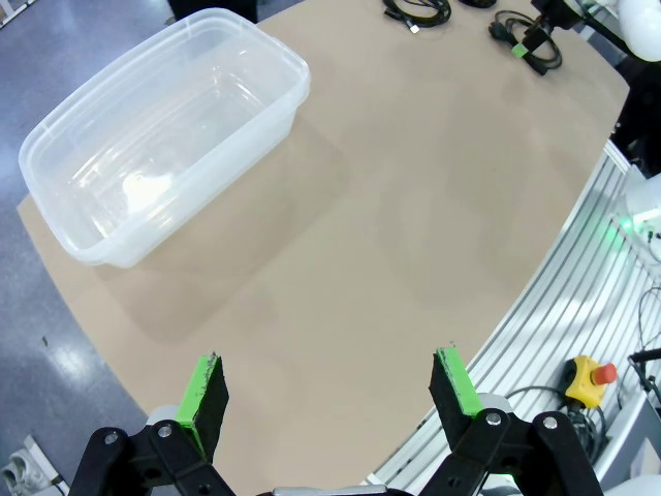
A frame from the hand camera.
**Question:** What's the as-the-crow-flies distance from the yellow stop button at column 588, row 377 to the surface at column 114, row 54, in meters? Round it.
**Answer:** Just about 2.32 m.

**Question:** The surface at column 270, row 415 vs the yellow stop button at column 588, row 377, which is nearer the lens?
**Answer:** It looks like the surface at column 270, row 415 is nearer.

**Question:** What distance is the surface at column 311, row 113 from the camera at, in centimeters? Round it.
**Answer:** 51 cm.

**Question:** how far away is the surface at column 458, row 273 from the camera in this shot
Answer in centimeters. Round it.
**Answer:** Somewhere near 47 cm.

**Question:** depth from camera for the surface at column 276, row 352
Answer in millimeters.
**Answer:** Its depth is about 413 mm.

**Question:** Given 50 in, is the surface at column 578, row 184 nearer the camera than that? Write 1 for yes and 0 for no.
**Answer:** 1

